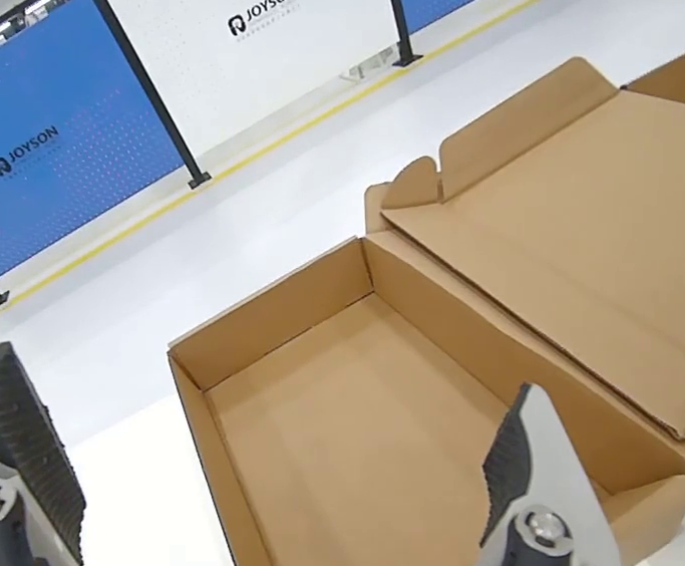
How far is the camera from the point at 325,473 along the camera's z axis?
352mm

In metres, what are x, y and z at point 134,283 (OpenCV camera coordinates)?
(-0.947, -0.009, 2.124)

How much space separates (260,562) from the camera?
285 mm

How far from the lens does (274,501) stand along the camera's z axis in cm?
34.3

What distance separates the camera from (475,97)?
2412 mm

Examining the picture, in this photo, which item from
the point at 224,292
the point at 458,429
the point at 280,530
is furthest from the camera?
the point at 224,292

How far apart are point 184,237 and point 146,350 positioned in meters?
0.761

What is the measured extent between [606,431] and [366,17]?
2937 mm

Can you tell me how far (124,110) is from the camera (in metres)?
2.454

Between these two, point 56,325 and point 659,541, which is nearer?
point 659,541

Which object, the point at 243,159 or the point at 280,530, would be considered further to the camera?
the point at 243,159

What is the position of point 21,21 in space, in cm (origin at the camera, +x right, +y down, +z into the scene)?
(-152.0, -126.9, 222.2)

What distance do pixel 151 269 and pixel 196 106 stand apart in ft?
3.191

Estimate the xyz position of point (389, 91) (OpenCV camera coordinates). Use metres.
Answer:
(0.241, -1.014, 2.812)

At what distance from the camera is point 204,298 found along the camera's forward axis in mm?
1864

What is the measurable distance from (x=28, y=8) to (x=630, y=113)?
2589 mm

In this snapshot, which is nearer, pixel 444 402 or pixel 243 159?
pixel 444 402

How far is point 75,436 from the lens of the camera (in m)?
1.477

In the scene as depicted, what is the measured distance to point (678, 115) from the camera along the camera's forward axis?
471mm

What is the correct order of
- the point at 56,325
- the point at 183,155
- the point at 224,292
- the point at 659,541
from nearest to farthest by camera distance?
the point at 659,541
the point at 224,292
the point at 56,325
the point at 183,155

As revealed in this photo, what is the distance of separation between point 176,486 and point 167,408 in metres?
0.099

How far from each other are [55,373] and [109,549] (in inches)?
68.55

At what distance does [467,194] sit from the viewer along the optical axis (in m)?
0.500
